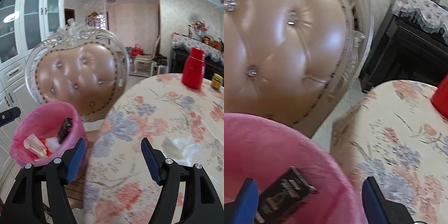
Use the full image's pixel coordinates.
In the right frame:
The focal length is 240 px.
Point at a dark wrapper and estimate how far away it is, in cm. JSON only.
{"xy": [287, 199], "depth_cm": 27.1}
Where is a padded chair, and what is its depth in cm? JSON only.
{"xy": [242, 39], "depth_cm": 38.4}
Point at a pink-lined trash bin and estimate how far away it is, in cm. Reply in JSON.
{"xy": [242, 140], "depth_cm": 30.1}
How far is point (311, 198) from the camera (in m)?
0.299
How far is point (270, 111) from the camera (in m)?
0.516
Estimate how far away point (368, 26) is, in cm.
51.3
